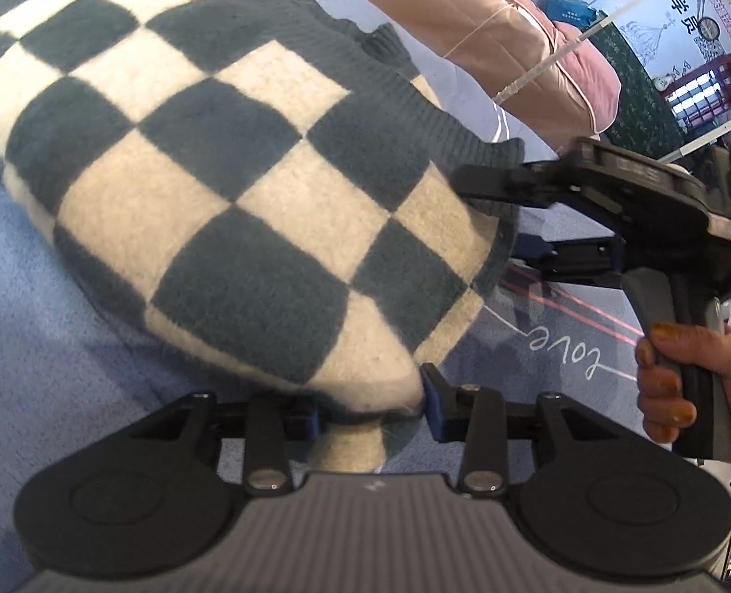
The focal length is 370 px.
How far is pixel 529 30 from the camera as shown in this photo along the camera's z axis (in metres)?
0.651

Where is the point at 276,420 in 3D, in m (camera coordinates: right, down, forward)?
(-0.022, 0.030, 0.085)

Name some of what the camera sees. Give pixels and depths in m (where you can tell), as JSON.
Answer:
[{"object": "blue blanket", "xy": [38, 362]}, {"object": "pink-beige pillow", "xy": [519, 50], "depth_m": 0.701}]

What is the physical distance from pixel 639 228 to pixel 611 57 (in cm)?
280.5

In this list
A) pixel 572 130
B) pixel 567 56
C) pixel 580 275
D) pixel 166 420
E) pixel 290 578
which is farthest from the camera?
pixel 572 130

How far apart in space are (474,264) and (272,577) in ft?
0.474

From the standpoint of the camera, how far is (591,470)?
57 millimetres

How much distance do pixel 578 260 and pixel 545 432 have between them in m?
0.156

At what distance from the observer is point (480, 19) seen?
0.674 meters

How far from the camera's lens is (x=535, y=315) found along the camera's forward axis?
20.6 cm

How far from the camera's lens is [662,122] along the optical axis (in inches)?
73.18

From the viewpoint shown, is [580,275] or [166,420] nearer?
[166,420]

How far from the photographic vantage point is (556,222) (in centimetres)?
25.6

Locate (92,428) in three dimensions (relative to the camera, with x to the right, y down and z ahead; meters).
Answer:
(-0.085, 0.042, 0.087)

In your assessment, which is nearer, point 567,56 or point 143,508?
point 143,508

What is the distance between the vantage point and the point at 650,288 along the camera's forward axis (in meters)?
0.140

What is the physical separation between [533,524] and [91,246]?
131mm

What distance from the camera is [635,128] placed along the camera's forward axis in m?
2.021
